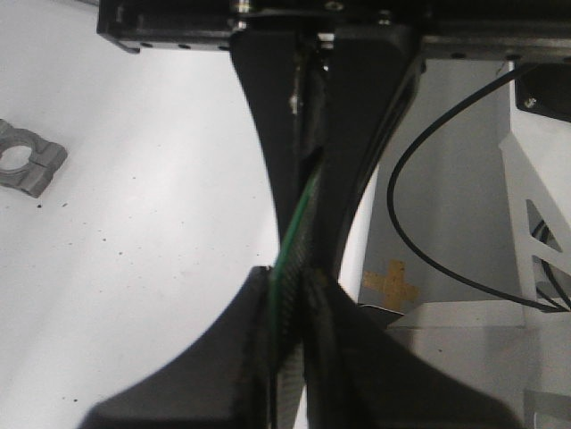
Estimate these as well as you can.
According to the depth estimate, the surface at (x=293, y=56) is five inches from the camera.
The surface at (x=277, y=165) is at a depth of five inches.
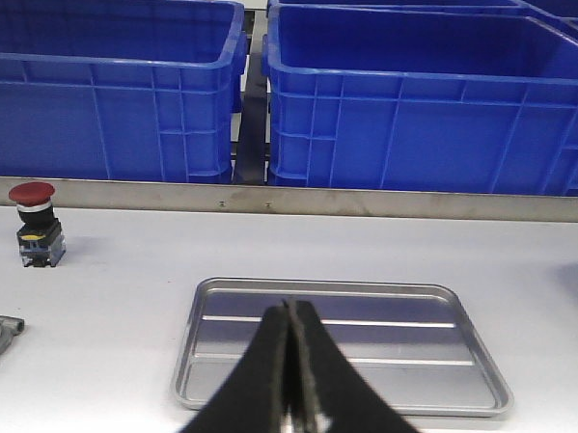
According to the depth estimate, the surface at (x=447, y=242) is twenty-two inches from the camera.
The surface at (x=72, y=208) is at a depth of twenty-three inches.
